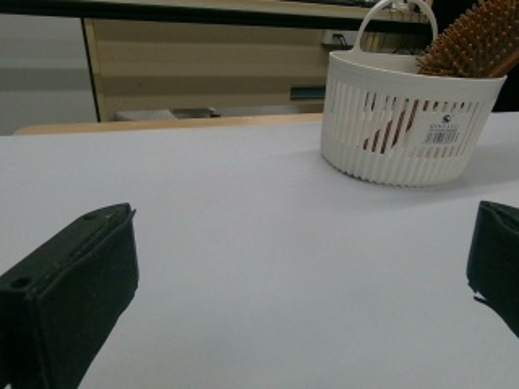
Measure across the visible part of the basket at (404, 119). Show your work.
Real span ≈ 15.4 cm
Opposite edges: (330, 62), (471, 155)
Span in pixels = √((471 − 330)² + (155 − 62)²) = 169 px
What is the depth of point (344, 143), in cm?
32.3
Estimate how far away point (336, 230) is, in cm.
25.7
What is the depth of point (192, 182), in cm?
30.6
